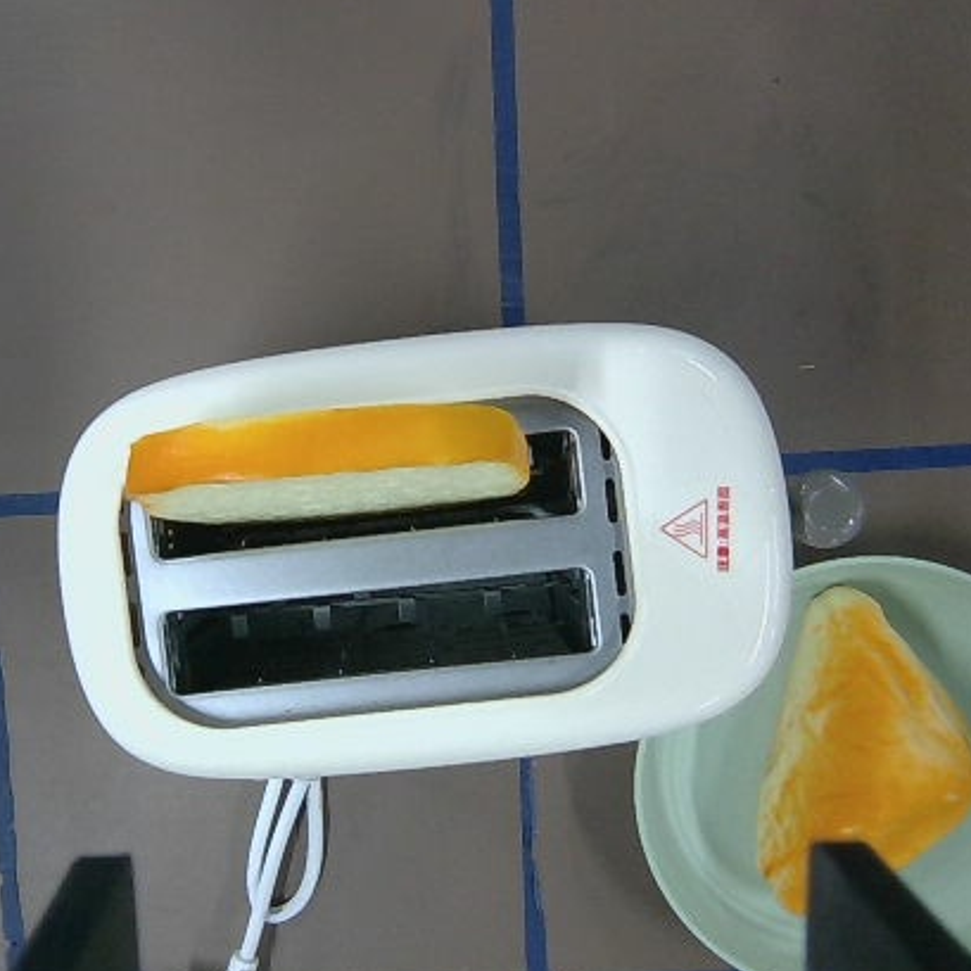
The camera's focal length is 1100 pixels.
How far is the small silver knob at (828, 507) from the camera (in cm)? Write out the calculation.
Physical size ≈ 3.6 cm
Edge pixels: (828, 471), (828, 549)
Size in pixels = 549 - 471 = 78 px
Distance = focal length * physical size / size in pixels = 1100 * 3.6 / 78 = 50.8 cm
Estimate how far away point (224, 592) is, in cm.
33.4
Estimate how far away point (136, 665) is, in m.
0.33
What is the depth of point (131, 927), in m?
0.14
